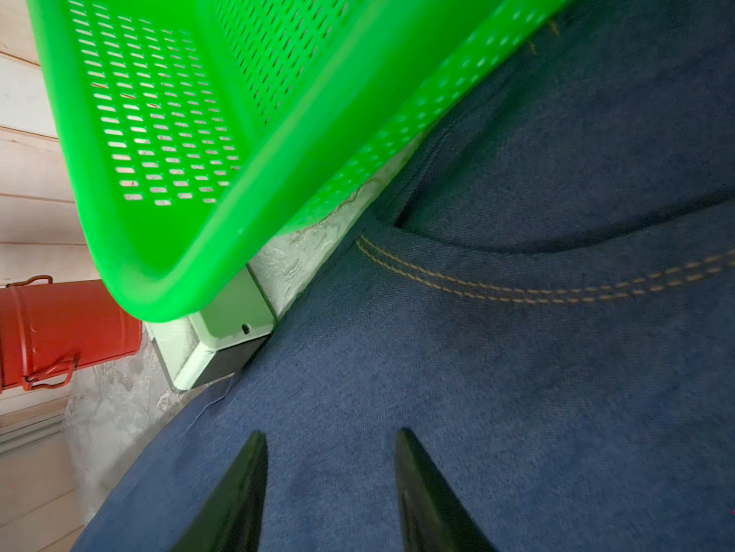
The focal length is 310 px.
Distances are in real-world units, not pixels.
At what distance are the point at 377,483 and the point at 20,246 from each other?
45.9cm

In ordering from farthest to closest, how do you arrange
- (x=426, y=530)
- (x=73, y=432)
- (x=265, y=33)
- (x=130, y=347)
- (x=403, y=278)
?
(x=73, y=432) > (x=130, y=347) > (x=265, y=33) > (x=403, y=278) > (x=426, y=530)

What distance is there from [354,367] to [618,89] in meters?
0.149

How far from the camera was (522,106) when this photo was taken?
0.121m

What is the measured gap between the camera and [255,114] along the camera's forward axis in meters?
0.185

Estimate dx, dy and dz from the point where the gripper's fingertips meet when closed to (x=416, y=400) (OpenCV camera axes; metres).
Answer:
(0.033, 0.006, 0.058)

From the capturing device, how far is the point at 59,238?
33.9cm

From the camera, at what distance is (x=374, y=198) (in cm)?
15.9

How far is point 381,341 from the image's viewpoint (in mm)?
162

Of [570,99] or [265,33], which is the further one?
[265,33]

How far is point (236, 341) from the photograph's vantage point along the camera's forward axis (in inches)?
6.80

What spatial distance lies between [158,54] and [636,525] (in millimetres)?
303

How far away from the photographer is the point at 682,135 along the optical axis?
102 mm

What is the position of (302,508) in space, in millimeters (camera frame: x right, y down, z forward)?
(-43, 139, 195)

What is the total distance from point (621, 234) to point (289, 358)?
0.162m

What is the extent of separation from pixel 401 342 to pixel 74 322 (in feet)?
1.079

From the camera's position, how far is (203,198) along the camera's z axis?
0.154m

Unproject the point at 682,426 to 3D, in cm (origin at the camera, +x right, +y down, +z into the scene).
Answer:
(9.4, 4.2, 10.5)

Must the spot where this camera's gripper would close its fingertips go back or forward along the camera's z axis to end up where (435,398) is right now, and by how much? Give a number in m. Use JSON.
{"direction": "forward", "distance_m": 0.053}

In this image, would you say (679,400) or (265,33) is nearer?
(679,400)

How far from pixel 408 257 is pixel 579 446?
0.294ft

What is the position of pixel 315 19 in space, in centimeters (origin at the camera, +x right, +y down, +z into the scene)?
(-2.7, -12.4, 15.7)

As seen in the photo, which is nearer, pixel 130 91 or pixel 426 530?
pixel 426 530

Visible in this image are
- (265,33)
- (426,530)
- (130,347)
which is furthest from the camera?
(130,347)

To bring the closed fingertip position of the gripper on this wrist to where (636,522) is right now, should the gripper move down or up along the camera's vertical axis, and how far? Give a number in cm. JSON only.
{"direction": "down", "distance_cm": 2.5}

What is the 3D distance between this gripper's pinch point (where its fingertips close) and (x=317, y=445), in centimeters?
10.6

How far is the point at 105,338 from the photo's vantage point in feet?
0.976
